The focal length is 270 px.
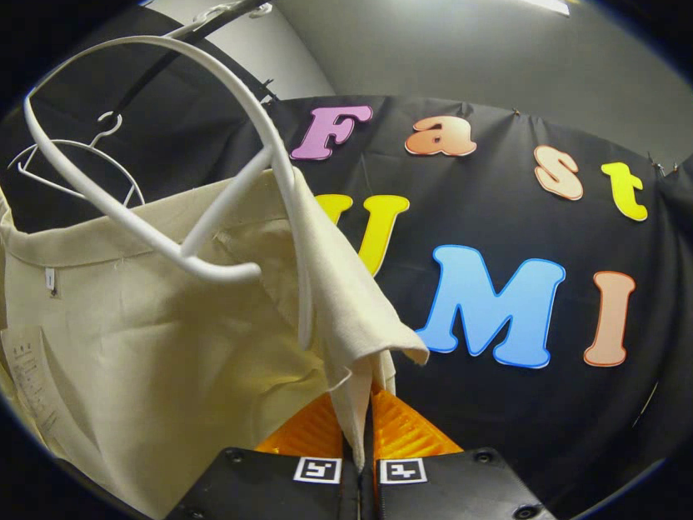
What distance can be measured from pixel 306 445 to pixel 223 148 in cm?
120.4

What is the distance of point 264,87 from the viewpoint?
45.66 inches

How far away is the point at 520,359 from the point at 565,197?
0.54 metres

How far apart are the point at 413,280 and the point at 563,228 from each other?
0.46 m

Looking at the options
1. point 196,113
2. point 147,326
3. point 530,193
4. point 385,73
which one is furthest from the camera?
point 385,73

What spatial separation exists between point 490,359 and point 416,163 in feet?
2.10

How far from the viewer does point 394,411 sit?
10.3 centimetres

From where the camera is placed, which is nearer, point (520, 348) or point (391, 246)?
point (520, 348)

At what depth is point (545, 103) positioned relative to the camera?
1.38m

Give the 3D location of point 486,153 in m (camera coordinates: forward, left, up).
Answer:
(0.684, -0.427, 0.379)

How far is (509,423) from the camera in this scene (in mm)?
432

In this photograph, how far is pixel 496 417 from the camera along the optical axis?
1.479ft

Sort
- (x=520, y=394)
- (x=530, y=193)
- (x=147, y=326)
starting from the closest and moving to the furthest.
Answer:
(x=147, y=326), (x=520, y=394), (x=530, y=193)

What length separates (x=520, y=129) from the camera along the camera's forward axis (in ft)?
2.25

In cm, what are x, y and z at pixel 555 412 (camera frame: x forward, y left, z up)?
(39.5, -51.0, -42.0)

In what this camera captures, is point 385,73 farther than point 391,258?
Yes

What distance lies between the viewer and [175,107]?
82.2cm

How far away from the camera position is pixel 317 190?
0.79 m

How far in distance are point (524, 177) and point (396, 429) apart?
0.81 meters

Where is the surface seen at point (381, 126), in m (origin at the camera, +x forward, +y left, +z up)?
(0.843, -0.117, 0.546)

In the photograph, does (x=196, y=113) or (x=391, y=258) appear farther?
(x=196, y=113)

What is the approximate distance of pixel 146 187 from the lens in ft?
2.57

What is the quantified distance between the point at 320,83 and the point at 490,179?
2402 millimetres
